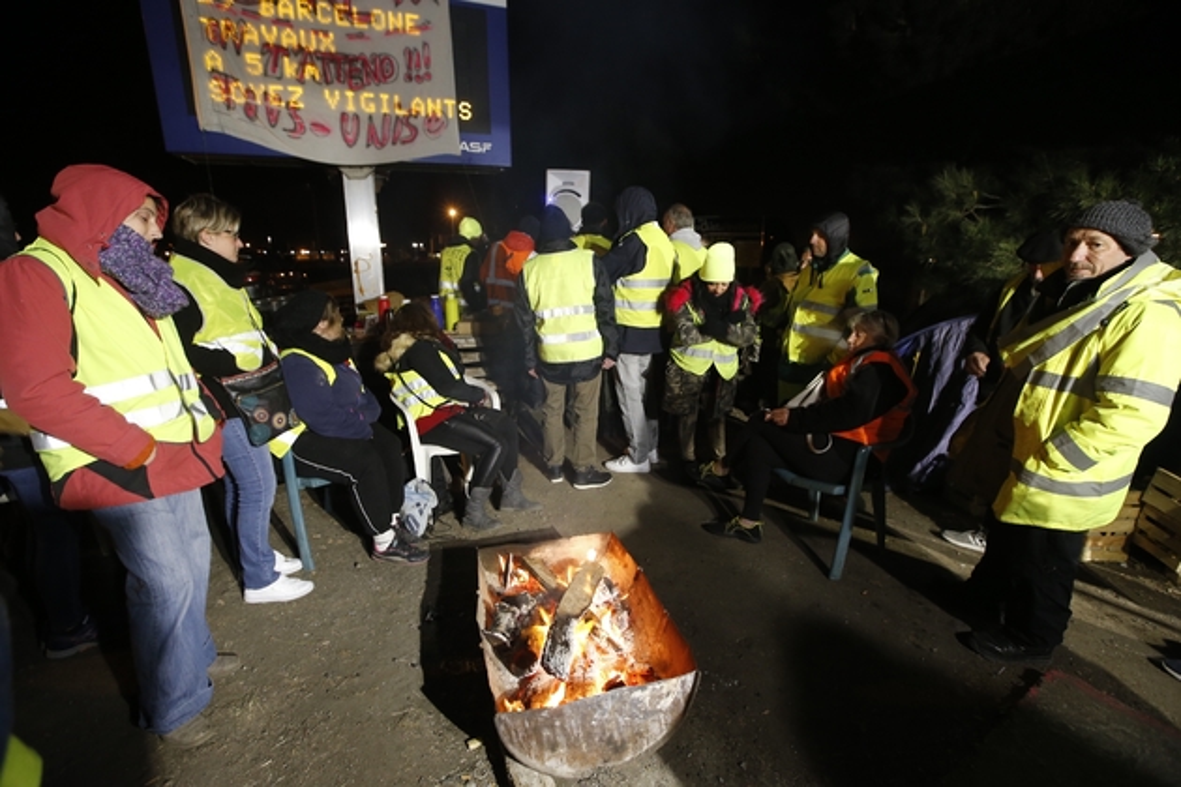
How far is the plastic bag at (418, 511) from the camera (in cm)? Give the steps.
Endpoints: (424, 479), (413, 538)
True size ≈ 38.0 cm
Apparent size = √((424 - 413)² + (538 - 479)²) = 60 px
Focal length ≈ 550 px
Depth = focal length × true size / apparent size = 550 × 38.0 / 60 = 348.3 cm
